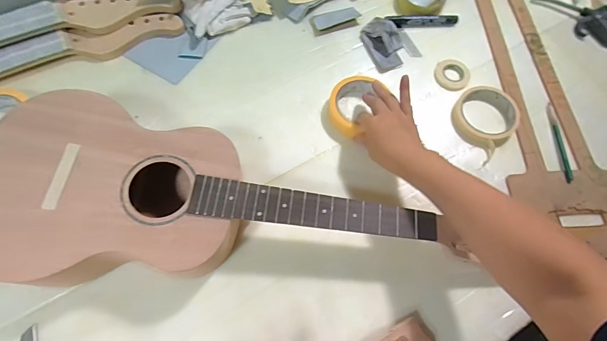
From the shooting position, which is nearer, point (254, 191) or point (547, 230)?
point (547, 230)

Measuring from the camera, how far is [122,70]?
0.547 metres

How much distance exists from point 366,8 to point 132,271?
1.830ft

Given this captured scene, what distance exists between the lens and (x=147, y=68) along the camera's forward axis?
0.552 meters

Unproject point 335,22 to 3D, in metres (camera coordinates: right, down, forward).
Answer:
(0.055, -0.256, 0.603)

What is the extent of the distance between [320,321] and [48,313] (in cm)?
32.3

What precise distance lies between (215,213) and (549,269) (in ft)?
1.053

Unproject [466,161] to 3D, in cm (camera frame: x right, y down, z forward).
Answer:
(24.3, -1.3, 51.8)

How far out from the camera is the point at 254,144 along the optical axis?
0.511 meters

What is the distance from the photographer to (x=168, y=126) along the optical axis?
1.674 feet

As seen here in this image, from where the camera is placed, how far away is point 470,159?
517mm

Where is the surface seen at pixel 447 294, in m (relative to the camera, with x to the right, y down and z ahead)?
(0.182, 0.157, 0.439)

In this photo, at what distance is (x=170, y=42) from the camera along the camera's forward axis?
570 millimetres

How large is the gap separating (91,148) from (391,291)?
405mm

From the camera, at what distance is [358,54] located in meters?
0.581

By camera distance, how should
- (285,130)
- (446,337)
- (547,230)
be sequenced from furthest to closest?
(285,130), (446,337), (547,230)

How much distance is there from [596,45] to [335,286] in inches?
24.41

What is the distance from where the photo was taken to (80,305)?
41.6 cm

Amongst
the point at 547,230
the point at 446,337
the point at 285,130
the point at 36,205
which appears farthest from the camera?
the point at 285,130

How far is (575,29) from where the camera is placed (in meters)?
0.626

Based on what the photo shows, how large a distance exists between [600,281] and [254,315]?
340 millimetres

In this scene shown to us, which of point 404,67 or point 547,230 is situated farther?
point 404,67

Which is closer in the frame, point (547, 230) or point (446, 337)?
point (547, 230)
